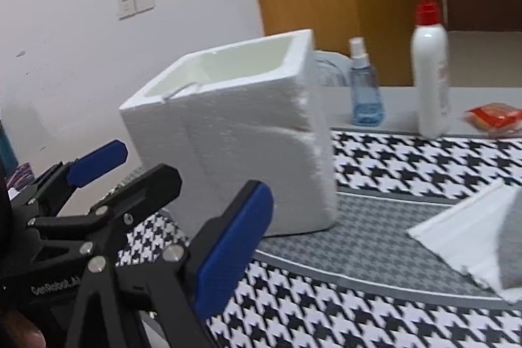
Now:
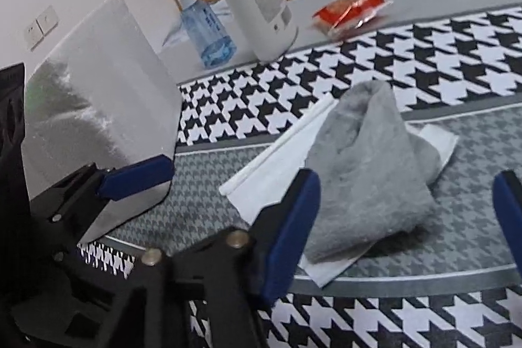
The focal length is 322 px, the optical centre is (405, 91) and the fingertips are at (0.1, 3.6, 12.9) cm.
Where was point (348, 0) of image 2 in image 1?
[502, 108]
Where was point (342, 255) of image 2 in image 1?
out of view
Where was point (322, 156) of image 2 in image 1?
[518, 219]
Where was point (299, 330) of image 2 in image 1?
[494, 333]
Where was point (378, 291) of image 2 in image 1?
out of view
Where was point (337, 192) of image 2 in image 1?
out of view
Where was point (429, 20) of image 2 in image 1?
out of view
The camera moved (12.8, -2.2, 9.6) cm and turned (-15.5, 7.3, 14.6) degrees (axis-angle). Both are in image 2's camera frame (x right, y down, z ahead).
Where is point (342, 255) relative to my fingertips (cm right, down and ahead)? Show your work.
Same point in image 1: out of view, so can't triangulate
Depth ≈ 15.3 cm
Right of the camera ≈ -3.4 cm
Down from the camera ≈ 8.7 cm
From the fingertips = (right, down, depth) - fingertips = (-3.4, 8.7, 15.3) - (0.1, 3.6, 12.9) = (-3.5, 5.1, 2.4) cm
If I closed now, would that point be between the fingertips? no
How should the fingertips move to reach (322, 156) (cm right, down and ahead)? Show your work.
Same point in image 1: (518, 219)
Lens distortion: too large to triangulate
Depth ≈ 17.9 cm
Right of the camera ≈ -4.8 cm
Down from the camera ≈ 3.8 cm
From the fingertips = (right, down, depth) - fingertips = (-4.8, 3.8, 17.9) - (0.1, 3.6, 12.9) = (-4.9, 0.2, 5.0) cm
If I closed now, would that point be between the fingertips? no
